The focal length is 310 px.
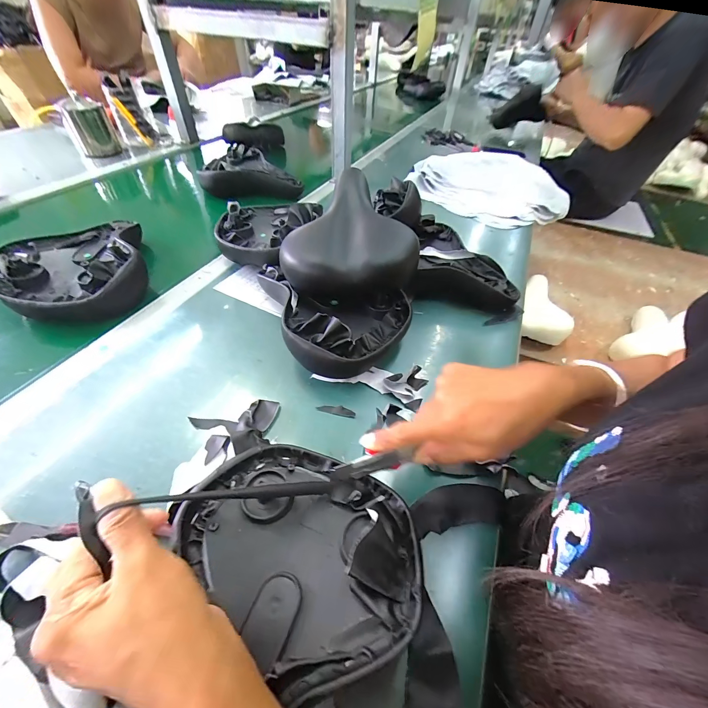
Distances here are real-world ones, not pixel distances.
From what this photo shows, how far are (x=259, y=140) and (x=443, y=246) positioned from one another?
33.11 inches

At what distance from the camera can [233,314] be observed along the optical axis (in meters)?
0.480

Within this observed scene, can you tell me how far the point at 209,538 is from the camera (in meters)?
0.229

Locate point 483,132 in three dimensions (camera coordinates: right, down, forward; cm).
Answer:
(67.5, -115.4, 161.5)

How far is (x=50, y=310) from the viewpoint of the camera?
16.69 inches

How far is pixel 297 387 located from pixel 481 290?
32.6 cm

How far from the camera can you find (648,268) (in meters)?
1.057

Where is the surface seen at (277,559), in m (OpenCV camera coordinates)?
(-0.058, 0.154, 0.232)

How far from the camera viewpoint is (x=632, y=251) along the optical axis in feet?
3.831

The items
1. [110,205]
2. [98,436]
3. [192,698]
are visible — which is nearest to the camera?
[192,698]

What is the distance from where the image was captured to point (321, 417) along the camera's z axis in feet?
1.196

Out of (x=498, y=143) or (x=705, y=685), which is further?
(x=498, y=143)

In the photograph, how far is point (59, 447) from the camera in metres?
0.327

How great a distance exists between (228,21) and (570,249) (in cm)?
121.7

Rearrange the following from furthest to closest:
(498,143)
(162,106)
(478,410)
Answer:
(498,143) > (162,106) > (478,410)

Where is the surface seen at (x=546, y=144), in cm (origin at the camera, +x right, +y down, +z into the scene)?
(132.3, -143.9, 212.6)

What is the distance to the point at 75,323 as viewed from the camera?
0.458 meters

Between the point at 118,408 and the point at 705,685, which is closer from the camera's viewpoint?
the point at 705,685

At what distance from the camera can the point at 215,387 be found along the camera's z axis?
0.385 metres

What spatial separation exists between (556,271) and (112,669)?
4.066 ft

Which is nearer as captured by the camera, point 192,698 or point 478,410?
point 192,698

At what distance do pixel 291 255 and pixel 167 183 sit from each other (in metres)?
1.043

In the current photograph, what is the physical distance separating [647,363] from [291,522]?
1.160 ft
